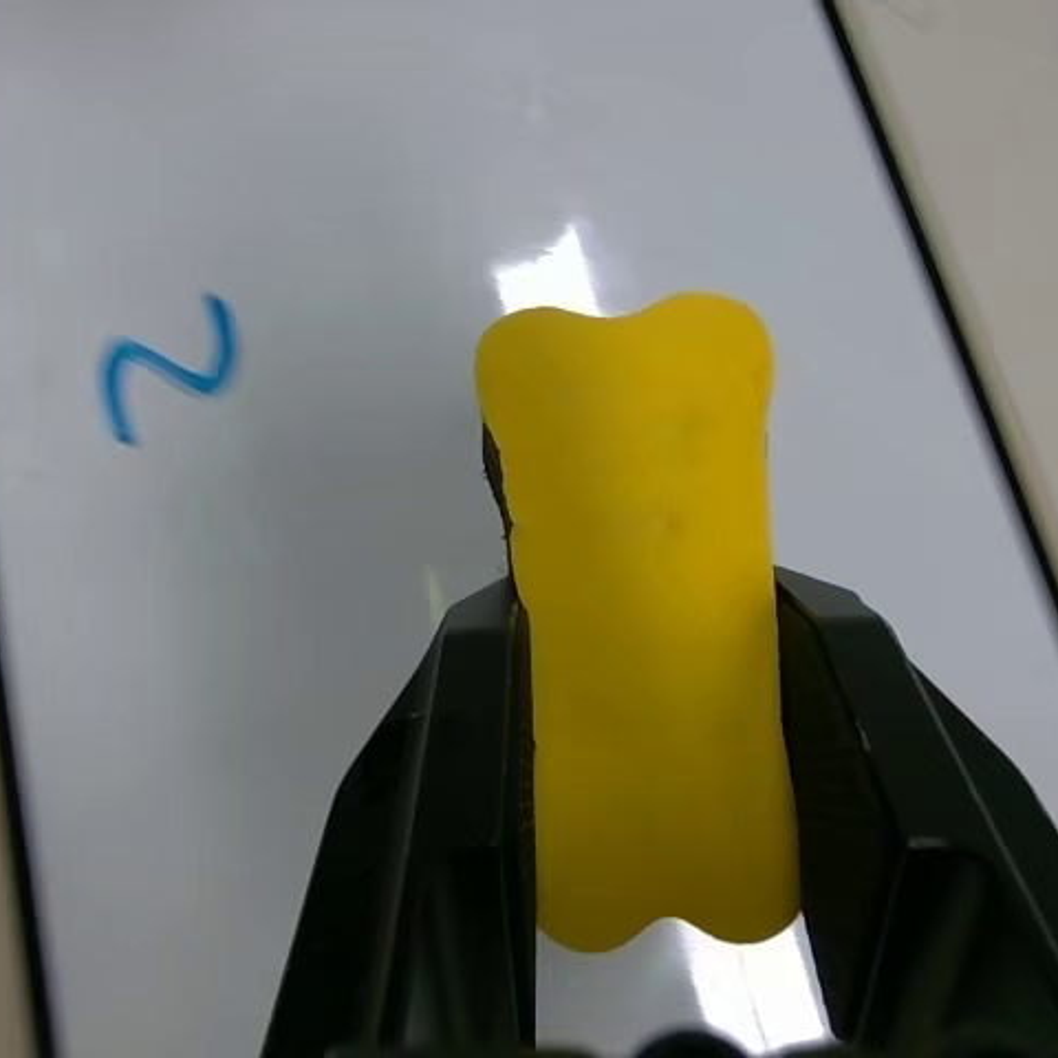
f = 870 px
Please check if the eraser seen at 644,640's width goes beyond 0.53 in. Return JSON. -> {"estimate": true}
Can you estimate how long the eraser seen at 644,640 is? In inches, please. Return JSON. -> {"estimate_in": 2.4}
